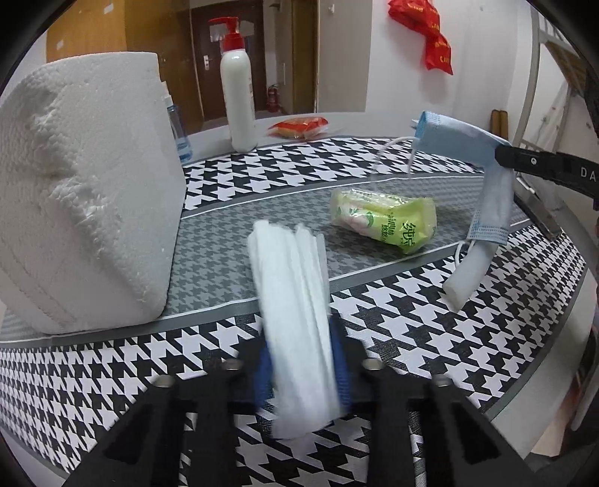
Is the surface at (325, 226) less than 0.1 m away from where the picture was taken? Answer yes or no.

No

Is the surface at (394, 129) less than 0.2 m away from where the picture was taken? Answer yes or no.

No

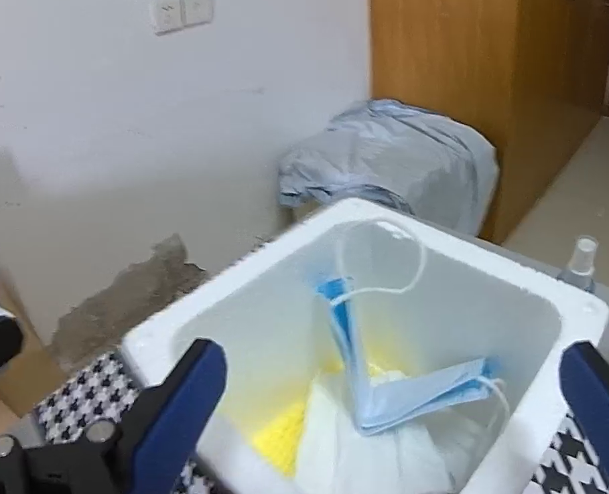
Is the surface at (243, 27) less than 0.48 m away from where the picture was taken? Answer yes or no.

No

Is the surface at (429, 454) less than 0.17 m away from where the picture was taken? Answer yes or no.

No

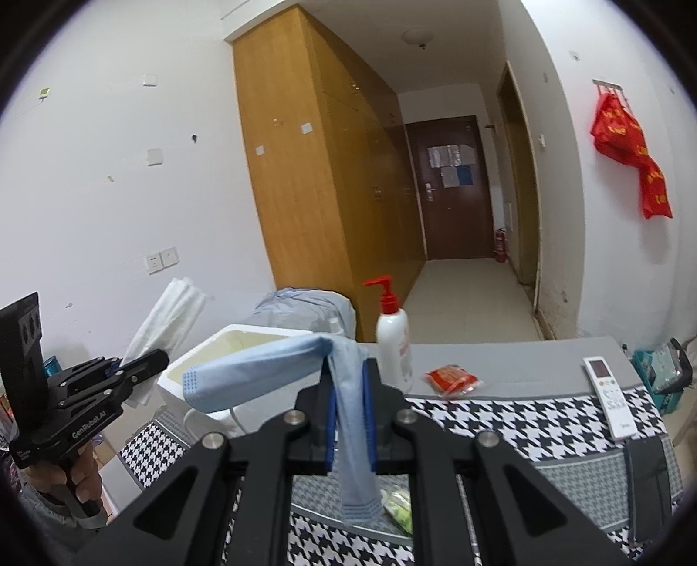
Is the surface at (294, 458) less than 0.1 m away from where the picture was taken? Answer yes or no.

Yes

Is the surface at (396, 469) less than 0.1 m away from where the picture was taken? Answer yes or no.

Yes

